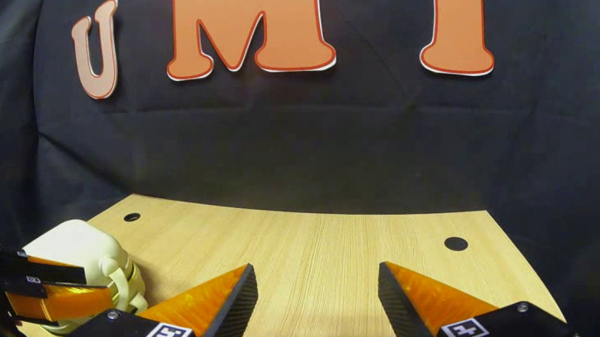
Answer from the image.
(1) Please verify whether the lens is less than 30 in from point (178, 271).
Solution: yes
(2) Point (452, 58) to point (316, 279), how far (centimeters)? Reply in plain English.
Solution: The segment joining point (452, 58) and point (316, 279) has a length of 53.9 cm.
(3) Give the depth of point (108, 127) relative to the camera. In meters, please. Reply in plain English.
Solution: Relative to the camera, point (108, 127) sits at a depth of 0.679 m.
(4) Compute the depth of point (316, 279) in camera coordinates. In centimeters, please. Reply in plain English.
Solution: Measured from the camera, point (316, 279) is 46.1 cm away.
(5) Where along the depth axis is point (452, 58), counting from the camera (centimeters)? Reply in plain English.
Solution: The range from the camera to point (452, 58) is 40.1 cm.
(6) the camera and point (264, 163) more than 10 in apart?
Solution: yes
